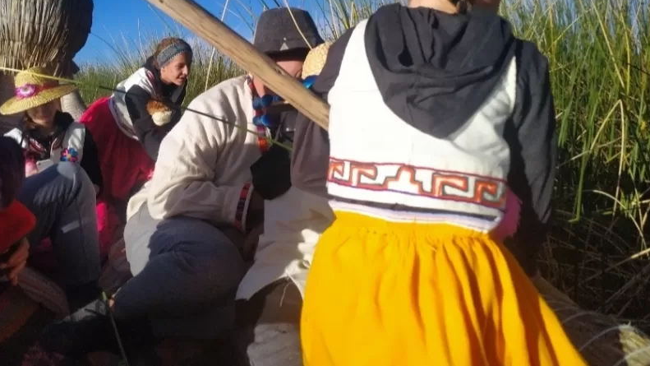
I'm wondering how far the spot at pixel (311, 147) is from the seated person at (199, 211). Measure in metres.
0.86
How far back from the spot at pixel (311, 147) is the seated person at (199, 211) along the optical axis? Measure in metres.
0.75
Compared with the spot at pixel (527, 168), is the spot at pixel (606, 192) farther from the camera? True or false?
true
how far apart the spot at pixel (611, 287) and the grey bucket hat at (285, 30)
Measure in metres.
1.31
